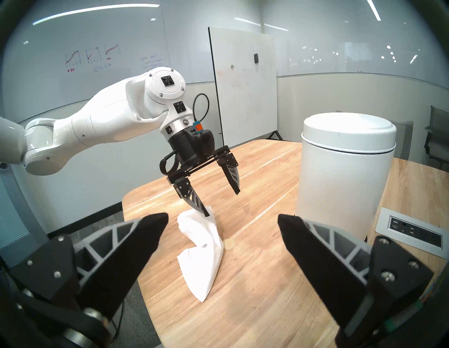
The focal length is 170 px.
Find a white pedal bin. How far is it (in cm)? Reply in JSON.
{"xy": [348, 149], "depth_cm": 23.5}
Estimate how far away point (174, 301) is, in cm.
28.6
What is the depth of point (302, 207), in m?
0.353
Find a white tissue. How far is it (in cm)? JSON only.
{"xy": [200, 260], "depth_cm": 36.7}
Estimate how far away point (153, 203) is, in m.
0.602
